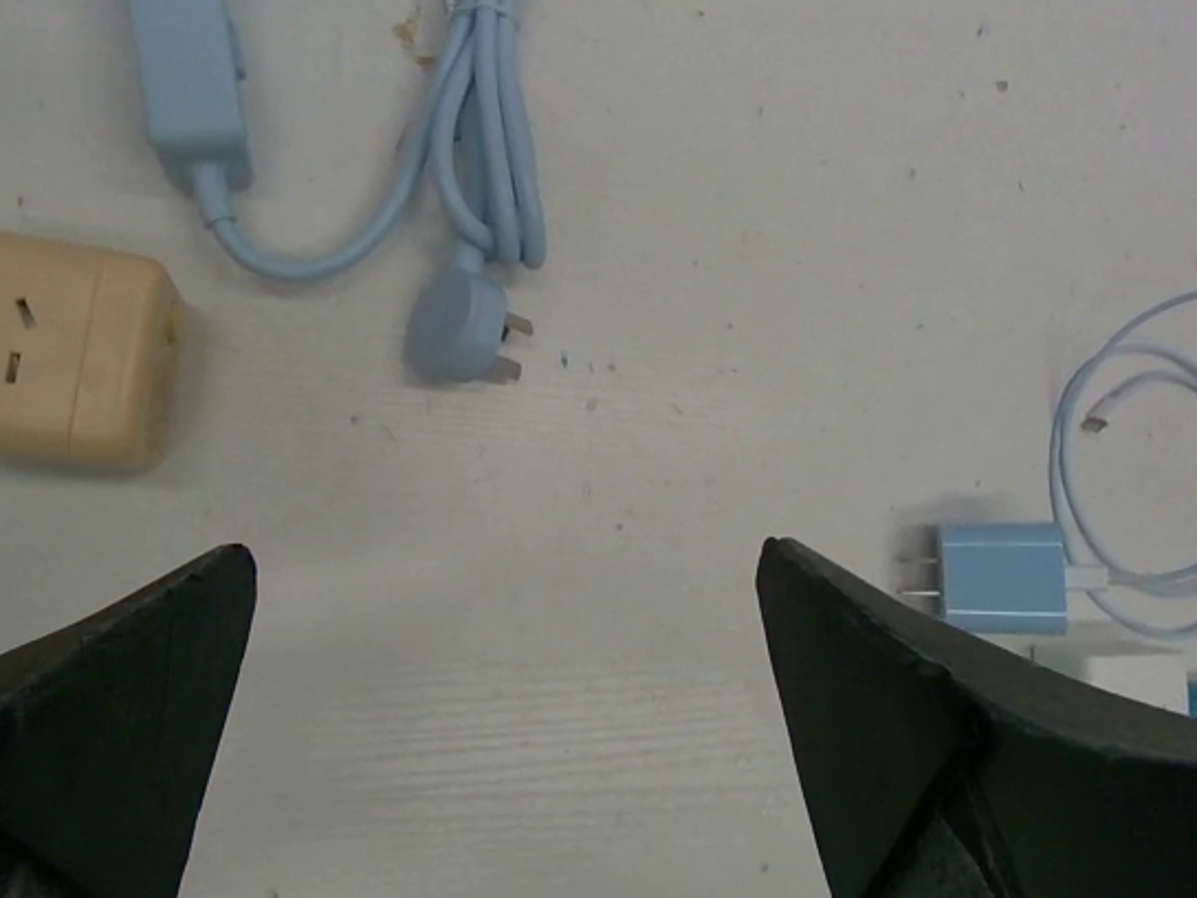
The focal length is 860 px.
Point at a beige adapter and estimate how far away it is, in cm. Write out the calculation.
Position in the image: (36, 346)
Edge pixels: (20, 456), (56, 241)
Apparent size = √((56 − 20)² + (456 − 241)²) = 218 px
Real size ≈ 5.6 cm
Depth = focal length × real size / apparent size = 860 × 5.6 / 218 = 22.1 cm
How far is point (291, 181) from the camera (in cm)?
29.2
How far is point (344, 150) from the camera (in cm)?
29.9
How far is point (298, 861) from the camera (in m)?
0.27
